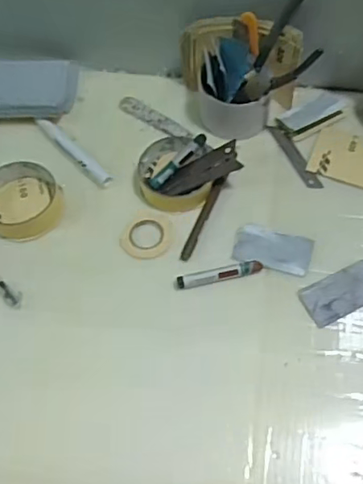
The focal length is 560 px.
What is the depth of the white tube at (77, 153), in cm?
59.6
